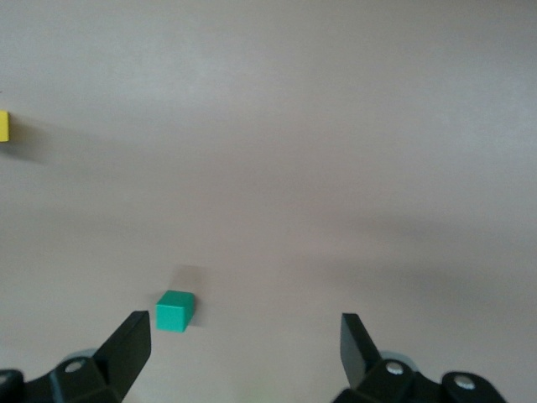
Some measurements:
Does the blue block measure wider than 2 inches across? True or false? True
